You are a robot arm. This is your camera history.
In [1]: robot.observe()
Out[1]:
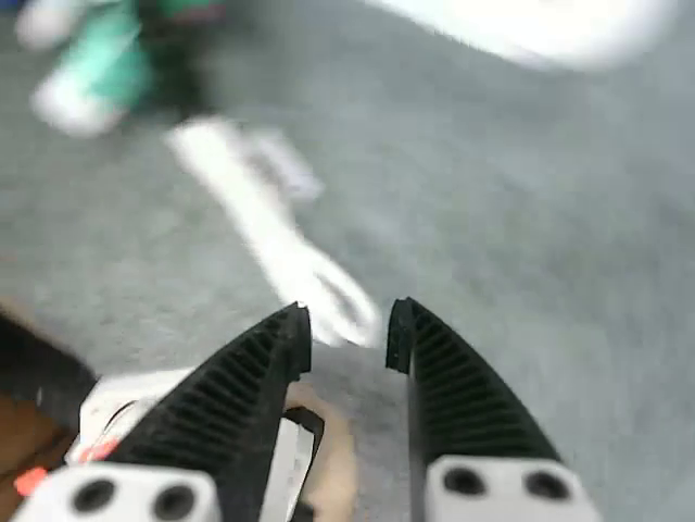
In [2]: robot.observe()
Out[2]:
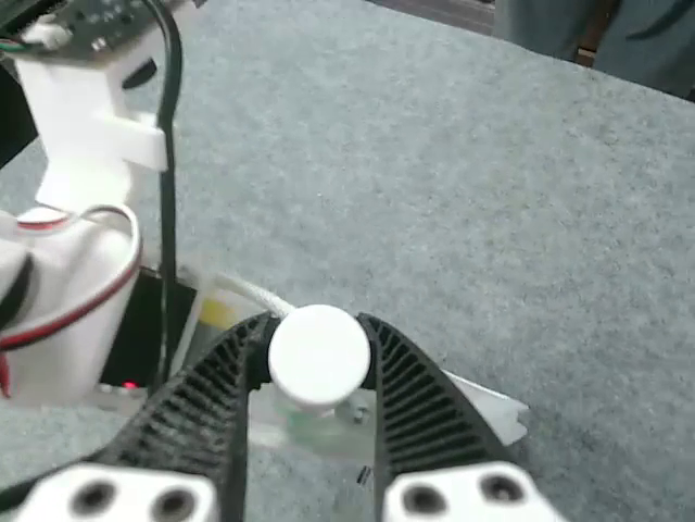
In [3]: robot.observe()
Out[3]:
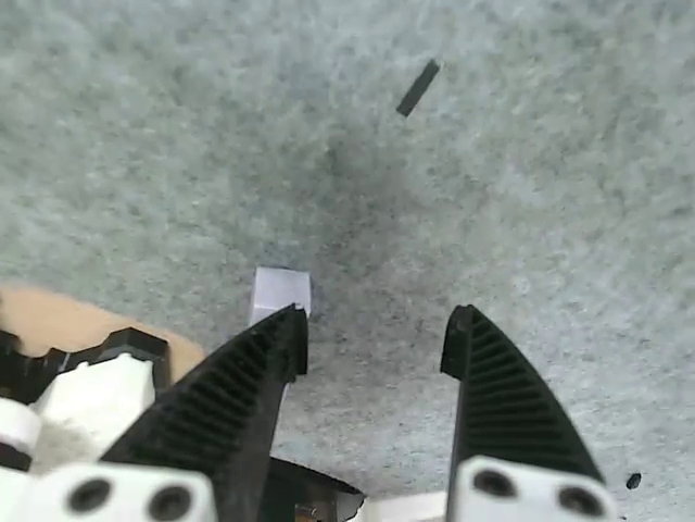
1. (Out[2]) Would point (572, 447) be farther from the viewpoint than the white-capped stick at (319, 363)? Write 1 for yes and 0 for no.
1
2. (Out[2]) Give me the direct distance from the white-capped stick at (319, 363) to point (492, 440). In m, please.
That's roughly 0.04 metres.
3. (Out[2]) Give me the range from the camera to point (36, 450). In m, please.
I'd say 0.35 metres.
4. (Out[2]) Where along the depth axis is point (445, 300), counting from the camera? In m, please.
About 0.35 metres.
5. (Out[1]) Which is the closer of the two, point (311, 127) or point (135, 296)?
Pretty sure it's point (311, 127).
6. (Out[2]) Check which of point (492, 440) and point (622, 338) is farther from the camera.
Farther: point (622, 338)
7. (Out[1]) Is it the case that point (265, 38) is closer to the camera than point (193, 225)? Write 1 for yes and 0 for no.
1
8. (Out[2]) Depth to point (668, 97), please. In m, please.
0.40 metres.
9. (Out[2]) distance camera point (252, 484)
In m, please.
0.32 metres, roughly.
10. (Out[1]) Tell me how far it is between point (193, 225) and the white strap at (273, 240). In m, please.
Close to 0.03 metres.
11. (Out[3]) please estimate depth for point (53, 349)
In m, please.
Approximately 0.16 metres.
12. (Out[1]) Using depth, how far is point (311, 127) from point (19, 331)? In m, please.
~0.15 metres
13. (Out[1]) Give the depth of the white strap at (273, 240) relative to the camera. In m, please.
Around 0.18 metres.
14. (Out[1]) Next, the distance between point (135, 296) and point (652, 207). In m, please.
They're about 0.19 metres apart.
